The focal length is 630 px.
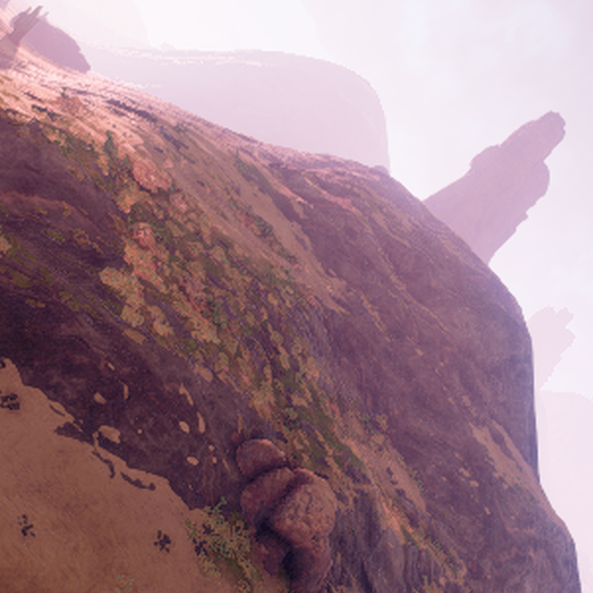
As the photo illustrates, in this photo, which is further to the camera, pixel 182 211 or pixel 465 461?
pixel 465 461

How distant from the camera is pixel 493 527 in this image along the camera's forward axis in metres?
37.7

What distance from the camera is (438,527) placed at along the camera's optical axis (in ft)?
114

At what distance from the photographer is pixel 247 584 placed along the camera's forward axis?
19180mm

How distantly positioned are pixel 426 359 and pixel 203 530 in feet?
96.4

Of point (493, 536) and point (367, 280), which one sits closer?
point (493, 536)

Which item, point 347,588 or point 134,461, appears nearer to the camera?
point 134,461

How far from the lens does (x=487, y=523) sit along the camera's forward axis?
37.7 metres

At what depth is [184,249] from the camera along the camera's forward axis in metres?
27.1

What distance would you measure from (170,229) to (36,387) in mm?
10988

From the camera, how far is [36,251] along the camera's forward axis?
2036cm

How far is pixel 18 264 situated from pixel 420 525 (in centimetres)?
2445

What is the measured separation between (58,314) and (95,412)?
10.4 feet

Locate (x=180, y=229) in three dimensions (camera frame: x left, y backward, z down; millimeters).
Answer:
(4941, -27847, -2874)

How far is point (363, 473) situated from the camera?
2907cm

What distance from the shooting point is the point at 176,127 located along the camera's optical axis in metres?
38.1

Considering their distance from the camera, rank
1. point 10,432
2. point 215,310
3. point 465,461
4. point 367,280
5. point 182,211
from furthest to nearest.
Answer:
point 367,280, point 465,461, point 182,211, point 215,310, point 10,432

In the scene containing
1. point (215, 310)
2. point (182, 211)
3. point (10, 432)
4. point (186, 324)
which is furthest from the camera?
point (182, 211)

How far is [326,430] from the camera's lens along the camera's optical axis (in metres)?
29.0

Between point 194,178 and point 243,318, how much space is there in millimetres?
10574

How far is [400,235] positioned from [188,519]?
4267cm

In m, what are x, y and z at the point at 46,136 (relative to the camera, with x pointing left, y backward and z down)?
(8.87, -23.49, -5.69)

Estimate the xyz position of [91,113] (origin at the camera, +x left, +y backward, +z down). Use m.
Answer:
(9.51, -30.67, -8.57)
